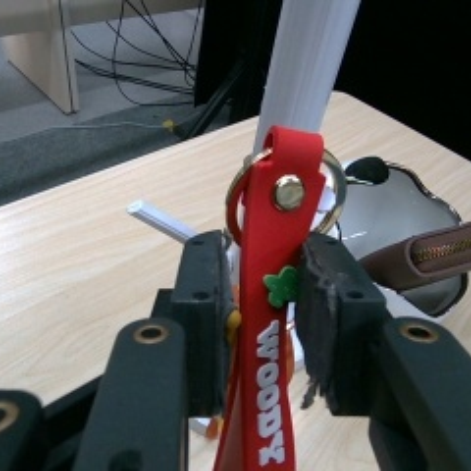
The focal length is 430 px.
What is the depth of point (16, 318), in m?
0.31
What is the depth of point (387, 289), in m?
0.26
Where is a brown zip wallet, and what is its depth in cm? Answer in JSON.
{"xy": [440, 254], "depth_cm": 23.8}
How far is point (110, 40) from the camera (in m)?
2.20
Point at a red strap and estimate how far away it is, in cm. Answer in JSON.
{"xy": [258, 436], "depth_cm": 9.8}
